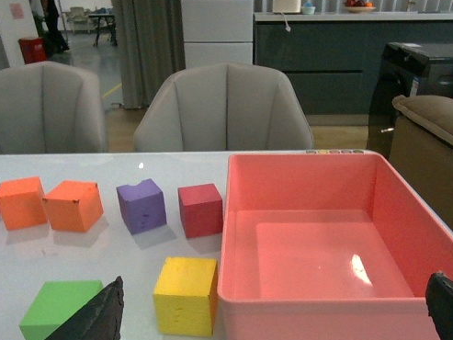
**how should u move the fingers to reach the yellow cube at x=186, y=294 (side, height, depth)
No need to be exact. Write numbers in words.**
left by five centimetres, down by twenty centimetres, forward by twenty centimetres

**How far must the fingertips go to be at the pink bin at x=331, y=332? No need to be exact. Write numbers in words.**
twenty-six centimetres

